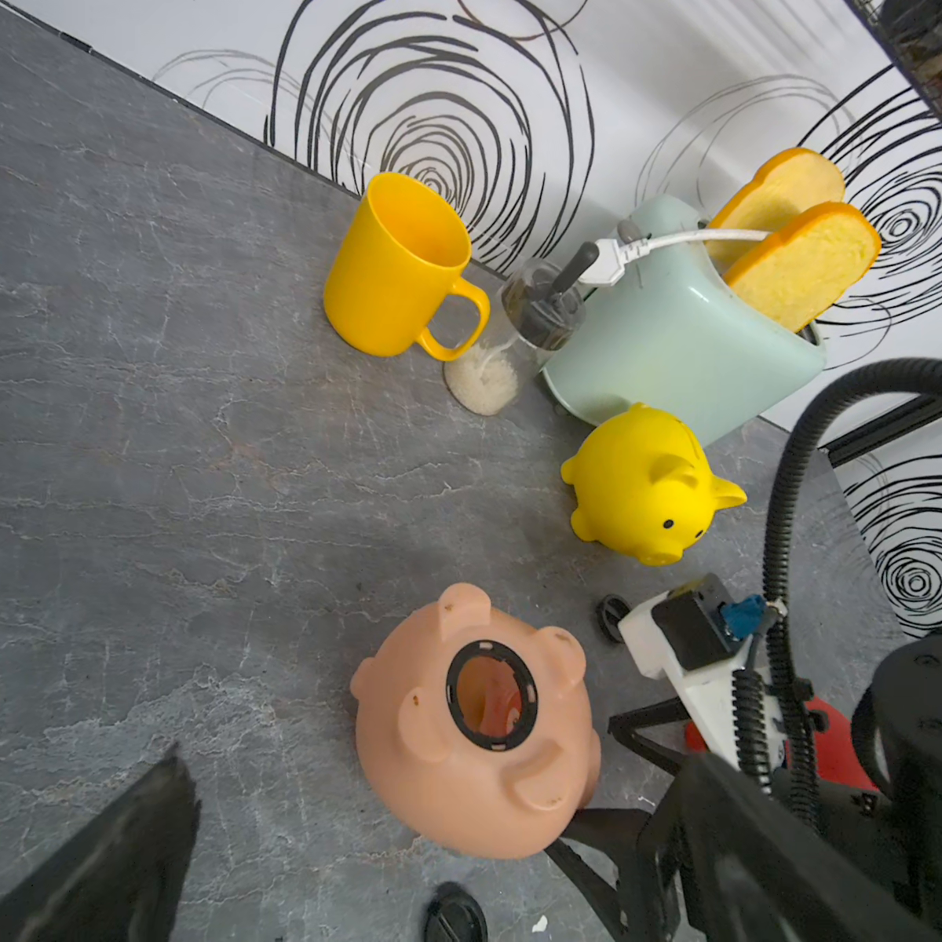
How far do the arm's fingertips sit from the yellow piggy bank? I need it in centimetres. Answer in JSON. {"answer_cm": 34.0}
